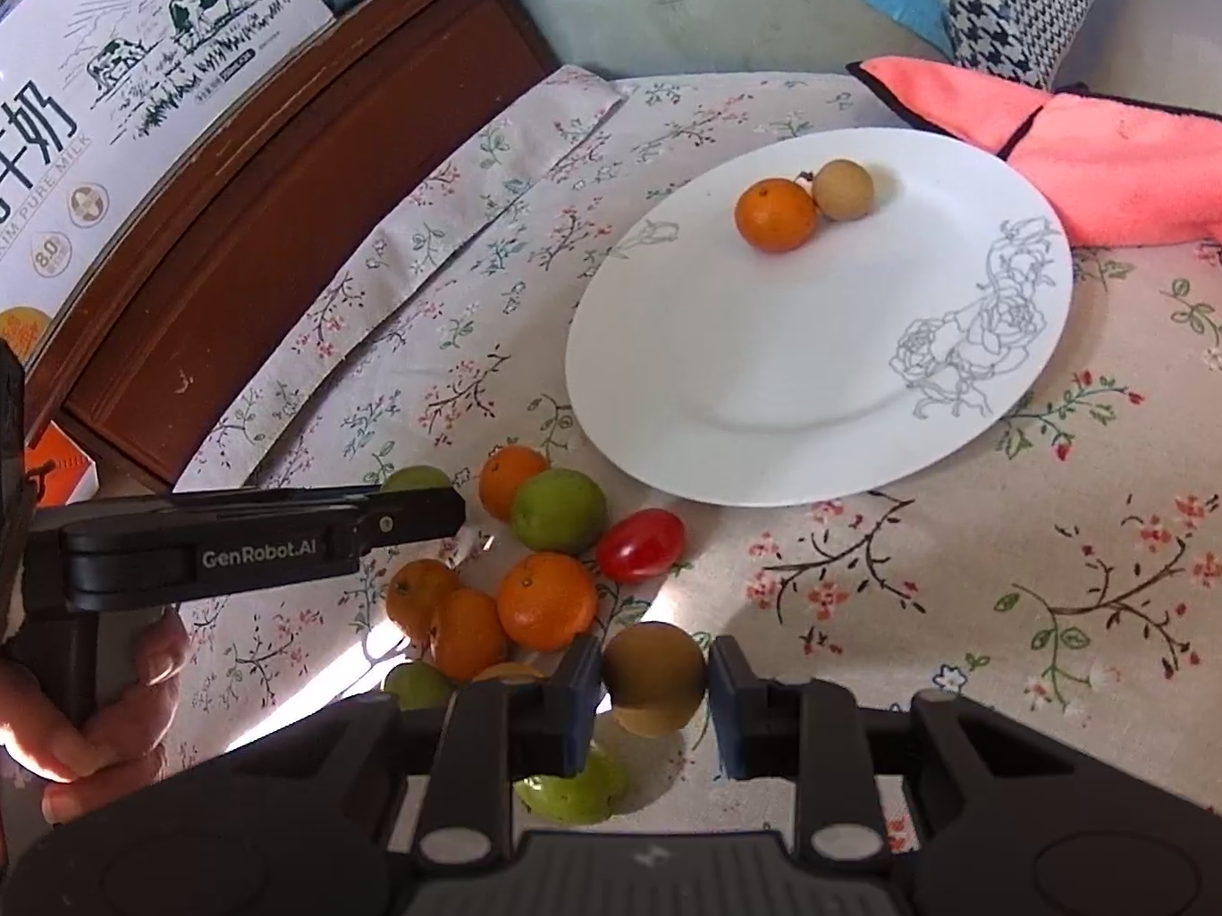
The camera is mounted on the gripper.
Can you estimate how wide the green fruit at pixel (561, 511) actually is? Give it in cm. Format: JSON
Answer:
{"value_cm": 3.2}
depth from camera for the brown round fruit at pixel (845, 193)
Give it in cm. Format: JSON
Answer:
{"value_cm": 24.3}
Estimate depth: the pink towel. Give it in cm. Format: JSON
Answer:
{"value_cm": 17.6}
